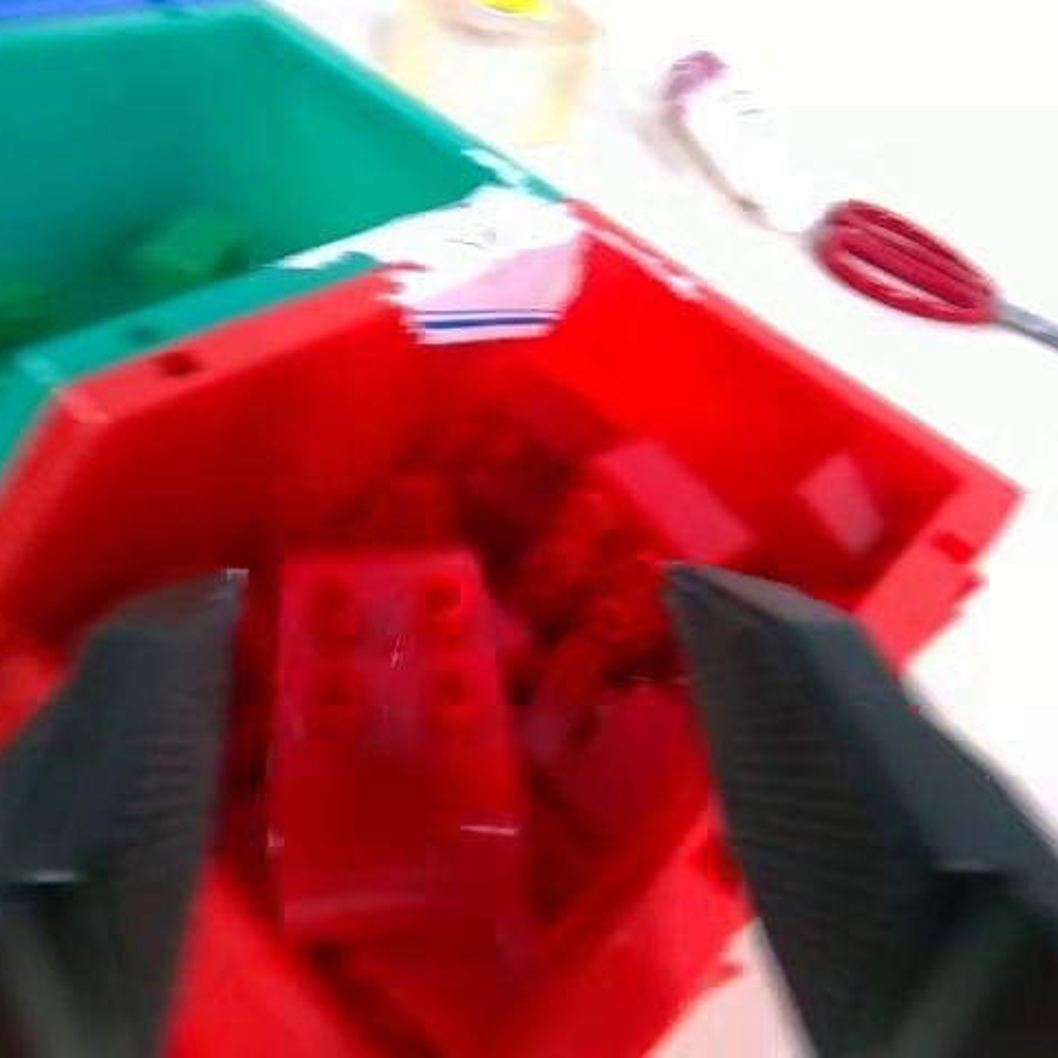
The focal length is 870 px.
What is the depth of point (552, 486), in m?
0.204
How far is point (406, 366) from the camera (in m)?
0.180
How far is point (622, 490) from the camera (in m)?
0.172
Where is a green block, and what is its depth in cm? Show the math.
Position in the image: (197, 247)
Edges: (134, 273), (240, 229)
Size in pixels = sqrt((240 - 134)^2 + (273 - 229)^2) = 115 px
True size: about 3.5 cm
Depth = focal length * true size / size in pixels = 870 * 3.5 / 115 = 26.5 cm
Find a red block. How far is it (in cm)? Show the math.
Position in the image: (393, 776)
Edges: (373, 561), (407, 928)
Size in pixels = sqrt((407 - 373)^2 + (928 - 561)^2) = 369 px
True size: about 5.6 cm
Depth = focal length * true size / size in pixels = 870 * 5.6 / 369 = 13.2 cm
